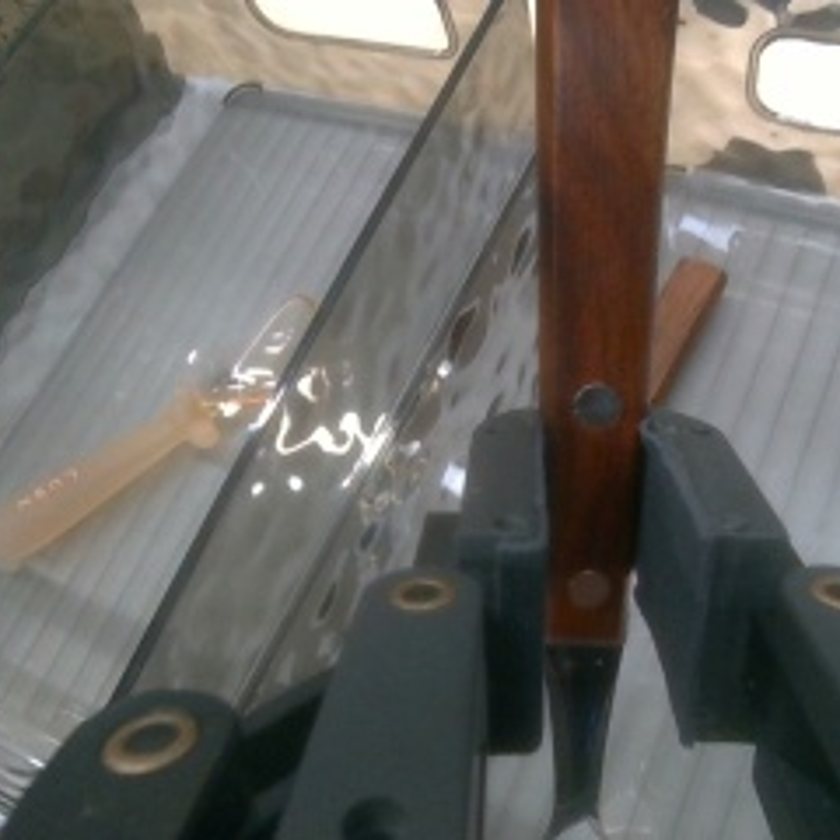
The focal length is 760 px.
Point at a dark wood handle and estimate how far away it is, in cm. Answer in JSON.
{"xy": [603, 40], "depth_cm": 7.4}
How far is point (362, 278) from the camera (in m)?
0.18
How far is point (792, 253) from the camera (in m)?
0.25
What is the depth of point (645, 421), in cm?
8.7
